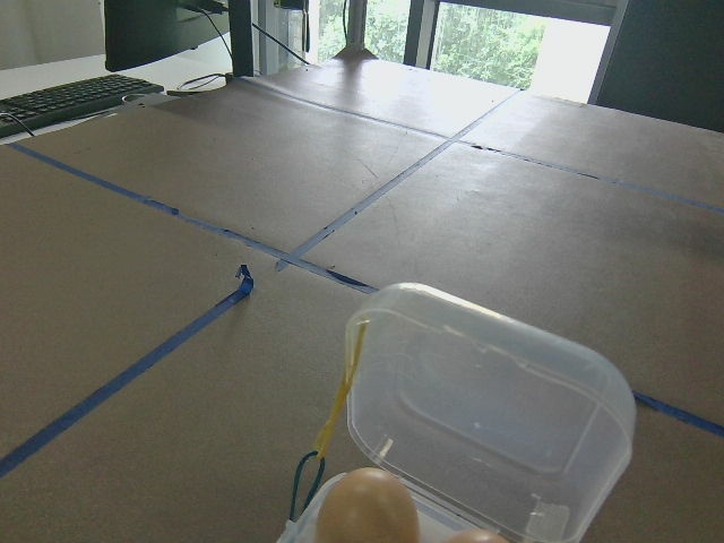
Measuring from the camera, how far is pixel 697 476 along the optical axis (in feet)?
0.99

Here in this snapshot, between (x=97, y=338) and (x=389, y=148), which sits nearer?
(x=97, y=338)

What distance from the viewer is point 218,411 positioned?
311 millimetres

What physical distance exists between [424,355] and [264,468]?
4.98 inches

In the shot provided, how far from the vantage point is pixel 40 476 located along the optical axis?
0.872ft

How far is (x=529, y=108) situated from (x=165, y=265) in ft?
2.48

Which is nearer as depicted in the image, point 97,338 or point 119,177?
point 97,338

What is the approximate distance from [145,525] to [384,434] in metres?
0.12

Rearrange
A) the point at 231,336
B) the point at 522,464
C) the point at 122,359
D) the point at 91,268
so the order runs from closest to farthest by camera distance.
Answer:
the point at 522,464, the point at 122,359, the point at 231,336, the point at 91,268

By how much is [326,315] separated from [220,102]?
0.55 m

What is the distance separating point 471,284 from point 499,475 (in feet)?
0.73

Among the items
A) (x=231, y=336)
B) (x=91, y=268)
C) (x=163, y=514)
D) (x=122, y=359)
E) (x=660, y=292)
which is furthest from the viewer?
(x=660, y=292)

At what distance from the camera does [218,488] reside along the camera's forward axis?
0.885ft

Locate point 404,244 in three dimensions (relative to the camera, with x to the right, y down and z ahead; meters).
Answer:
(0.039, -0.028, 0.496)

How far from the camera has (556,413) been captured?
20.8 centimetres

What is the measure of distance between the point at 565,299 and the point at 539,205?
7.38 inches

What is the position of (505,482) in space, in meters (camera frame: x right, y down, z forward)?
(0.067, 0.097, 0.246)

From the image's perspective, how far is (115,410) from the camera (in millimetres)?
305

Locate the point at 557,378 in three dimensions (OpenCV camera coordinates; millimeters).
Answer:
(72, 39, 196)

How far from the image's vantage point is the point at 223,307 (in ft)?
1.29

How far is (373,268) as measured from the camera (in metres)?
0.46

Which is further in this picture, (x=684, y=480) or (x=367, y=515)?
(x=684, y=480)

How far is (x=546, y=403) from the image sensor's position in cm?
20.6
